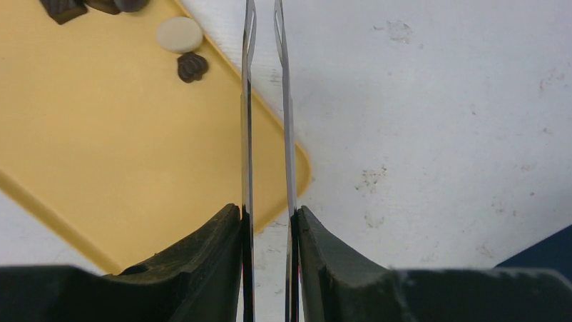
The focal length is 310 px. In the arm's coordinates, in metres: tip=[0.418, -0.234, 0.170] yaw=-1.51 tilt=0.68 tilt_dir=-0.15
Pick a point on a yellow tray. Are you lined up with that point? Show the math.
Yellow tray: at (109, 139)
Where the gripper would land if lowered straight down: (249, 157)
Gap right in the image ≈ -0.125 m
Gap up in the image ≈ 0.019 m
Image right, in the arm's axes = (cos(yaw), sin(yaw)) = (cos(-1.51), sin(-1.51)) = (0.061, -0.998)
Image up, in the arm's axes = (-sin(yaw), cos(yaw)) = (0.998, 0.061)
Move = gap right × image right + gap up × image up = -0.125 × (0.061, -0.998) + 0.019 × (0.998, 0.061) = (0.011, 0.126) m
Target = tip + move = (0.418, -0.234) + (0.011, 0.126) = (0.429, -0.108) m
Distance to move = √(0.011² + 0.126²) = 0.126 m
Lined up (within 0.02 m)? 0.126 ≥ 0.02, so no
